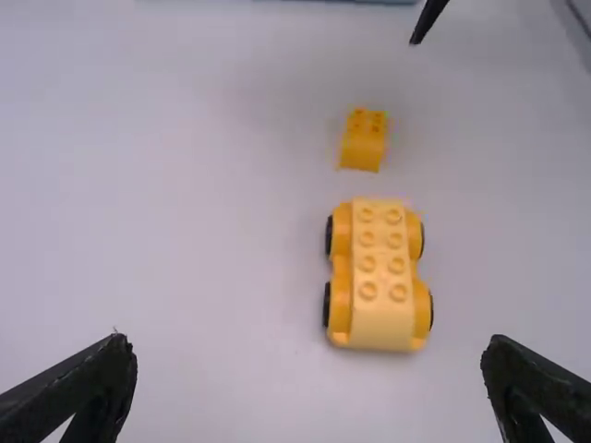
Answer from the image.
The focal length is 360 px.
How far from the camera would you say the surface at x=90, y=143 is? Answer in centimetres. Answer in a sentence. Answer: The camera is 30.5 cm from the surface at x=90, y=143.
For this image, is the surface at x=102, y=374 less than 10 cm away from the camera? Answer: yes
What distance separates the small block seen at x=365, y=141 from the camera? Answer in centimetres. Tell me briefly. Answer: Somewhere near 27.7 cm.
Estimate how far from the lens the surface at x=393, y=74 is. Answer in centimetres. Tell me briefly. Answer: 35.4 cm or so.
